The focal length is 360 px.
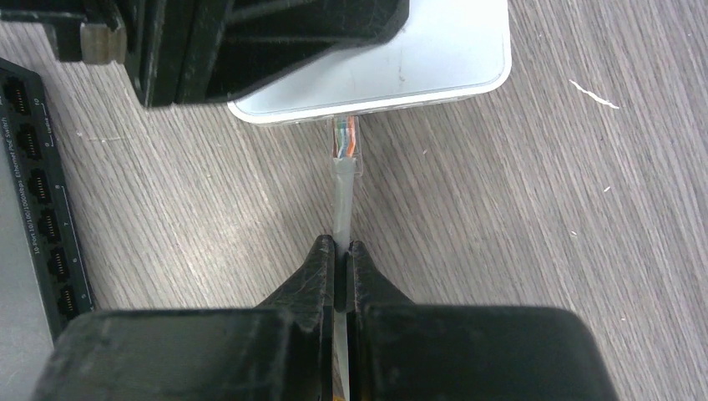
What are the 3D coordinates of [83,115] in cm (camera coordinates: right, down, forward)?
(-10.4, -3.5, 14.0)

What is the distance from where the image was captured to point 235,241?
14.9 cm

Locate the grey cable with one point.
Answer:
(342, 205)

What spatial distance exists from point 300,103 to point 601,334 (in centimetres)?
16.9

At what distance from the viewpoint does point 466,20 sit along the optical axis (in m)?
0.12

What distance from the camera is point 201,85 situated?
7.0 cm

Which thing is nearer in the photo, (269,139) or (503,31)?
(503,31)

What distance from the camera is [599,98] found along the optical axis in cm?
15.8

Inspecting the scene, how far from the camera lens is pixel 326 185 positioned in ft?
0.49

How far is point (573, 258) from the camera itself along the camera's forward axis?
6.38 inches

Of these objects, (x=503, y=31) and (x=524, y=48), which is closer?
(x=503, y=31)

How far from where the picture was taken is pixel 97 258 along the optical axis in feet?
0.47

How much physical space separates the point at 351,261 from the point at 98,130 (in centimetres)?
11.4

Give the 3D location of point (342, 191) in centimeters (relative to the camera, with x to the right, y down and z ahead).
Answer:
(-0.3, -0.5, 13.2)

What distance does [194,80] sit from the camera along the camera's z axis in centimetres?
6.8

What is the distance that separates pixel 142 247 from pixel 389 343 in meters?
0.14

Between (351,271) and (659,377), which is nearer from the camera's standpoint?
(351,271)

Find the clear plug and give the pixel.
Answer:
(345, 146)

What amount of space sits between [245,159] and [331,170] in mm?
36
